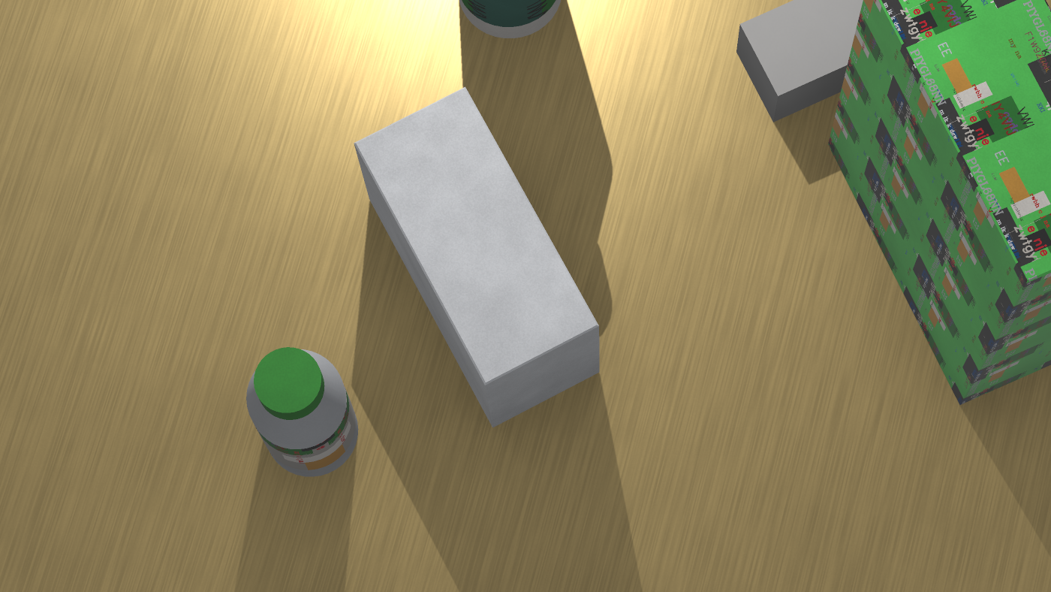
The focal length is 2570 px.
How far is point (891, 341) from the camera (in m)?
1.231
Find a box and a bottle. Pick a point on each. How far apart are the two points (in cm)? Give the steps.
Box: pixel (480, 257), depth ~ 116.2 cm
Bottle: pixel (302, 412), depth ~ 113.4 cm
Offset across the image ~ 10.4 cm
Depth offset = 116.2 - 113.4 = 2.8 cm
Total distance = sqrt(offset across the image**2 + depth offset**2) = sqrt(10.4**2 + 2.8**2) = 10.8 cm
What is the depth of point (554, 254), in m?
1.161
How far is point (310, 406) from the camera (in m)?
1.133
